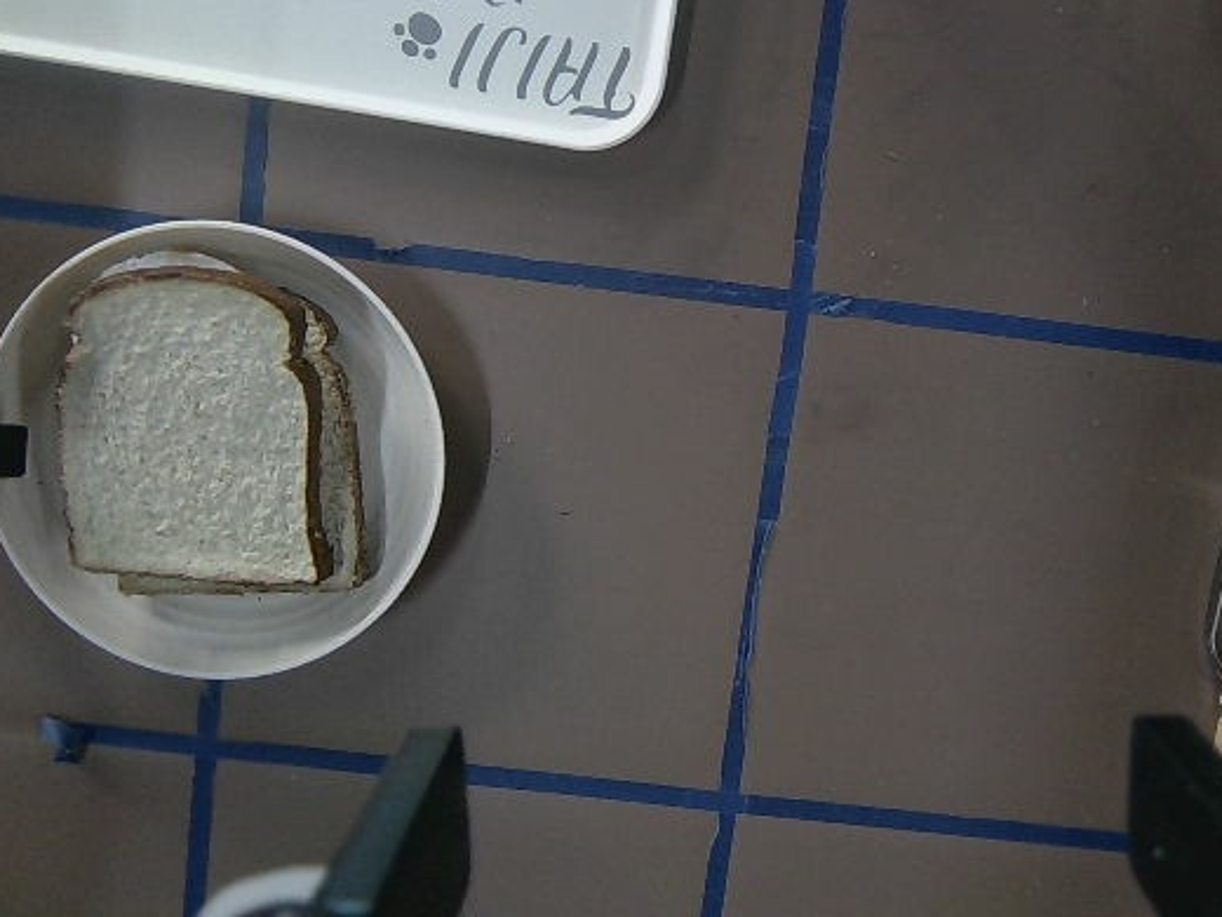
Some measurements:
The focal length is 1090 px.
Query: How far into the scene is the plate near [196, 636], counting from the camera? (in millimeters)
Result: Around 485 millimeters.
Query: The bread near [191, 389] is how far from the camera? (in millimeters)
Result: Its depth is about 440 millimeters.
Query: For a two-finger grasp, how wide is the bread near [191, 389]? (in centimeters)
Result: Probably around 10.6 centimeters.
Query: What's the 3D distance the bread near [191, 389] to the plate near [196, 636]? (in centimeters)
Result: My estimate is 12.1 centimeters.
